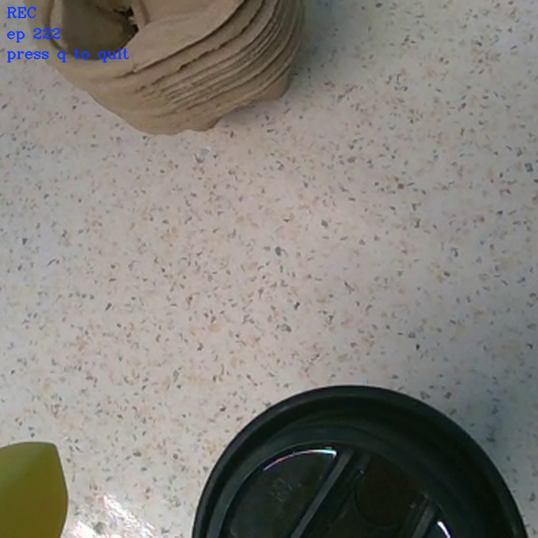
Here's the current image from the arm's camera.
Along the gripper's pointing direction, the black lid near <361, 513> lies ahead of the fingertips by 1.5 inches.
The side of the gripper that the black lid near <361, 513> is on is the right.
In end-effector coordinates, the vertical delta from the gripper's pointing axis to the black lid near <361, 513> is 2.2 inches down.
